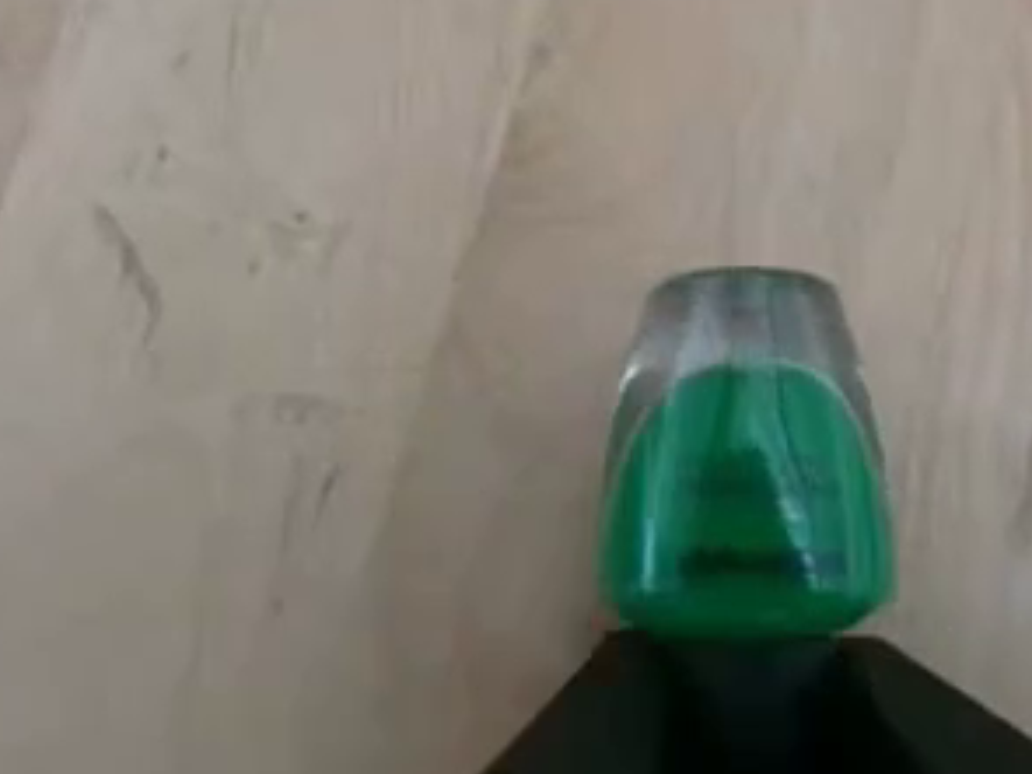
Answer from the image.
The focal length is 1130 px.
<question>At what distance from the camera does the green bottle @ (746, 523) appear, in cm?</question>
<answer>Around 8.8cm.</answer>
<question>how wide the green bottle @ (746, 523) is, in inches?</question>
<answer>Around 0.9in.</answer>
